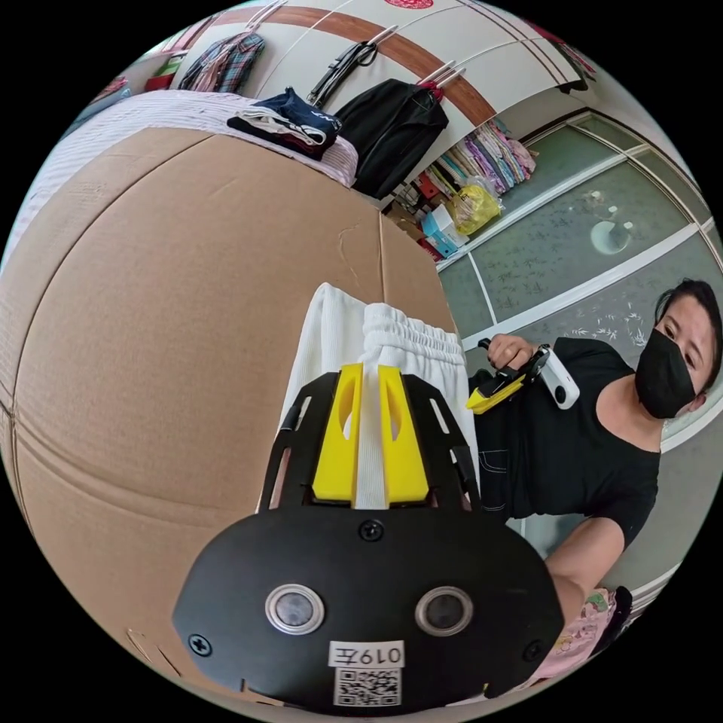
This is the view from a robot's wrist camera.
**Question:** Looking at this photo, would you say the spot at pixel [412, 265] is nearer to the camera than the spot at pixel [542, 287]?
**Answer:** yes

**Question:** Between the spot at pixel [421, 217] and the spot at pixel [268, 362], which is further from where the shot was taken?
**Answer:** The farther one is the spot at pixel [421, 217].

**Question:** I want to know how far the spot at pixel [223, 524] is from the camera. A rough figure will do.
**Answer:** Around 161 millimetres.

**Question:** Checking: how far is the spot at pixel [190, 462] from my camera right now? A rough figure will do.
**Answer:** That's 165 millimetres.

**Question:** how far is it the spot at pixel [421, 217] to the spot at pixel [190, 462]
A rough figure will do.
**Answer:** About 3108 millimetres, straight-line.

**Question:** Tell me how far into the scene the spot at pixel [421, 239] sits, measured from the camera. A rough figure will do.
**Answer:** The spot at pixel [421, 239] sits about 2114 millimetres away.

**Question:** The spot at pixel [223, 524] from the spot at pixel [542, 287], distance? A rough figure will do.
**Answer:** I'd say 2286 millimetres.

